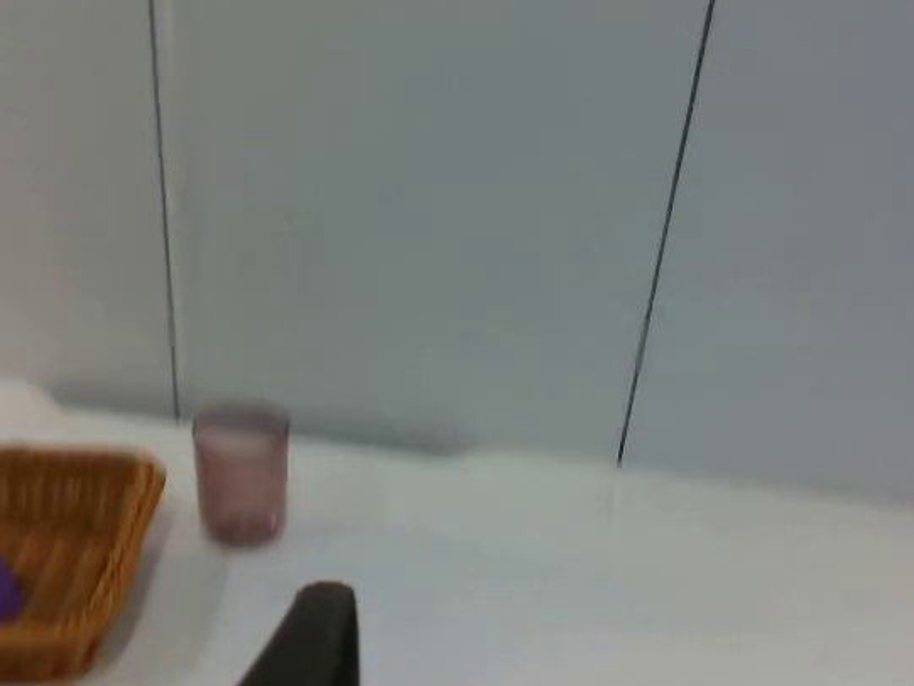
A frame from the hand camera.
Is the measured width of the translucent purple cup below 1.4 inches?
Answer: No
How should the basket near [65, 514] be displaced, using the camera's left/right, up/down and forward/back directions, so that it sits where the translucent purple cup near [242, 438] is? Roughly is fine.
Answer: 5 inches to the right, 2 inches up and 0 inches forward
